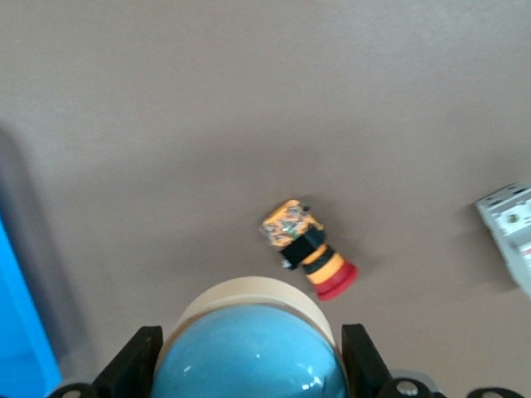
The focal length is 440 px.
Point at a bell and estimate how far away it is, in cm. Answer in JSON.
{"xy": [251, 388], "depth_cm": 11.3}
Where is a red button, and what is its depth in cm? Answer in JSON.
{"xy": [308, 248], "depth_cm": 32.7}
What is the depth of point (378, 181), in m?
0.341
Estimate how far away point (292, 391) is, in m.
0.114
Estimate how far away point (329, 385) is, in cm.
11.9
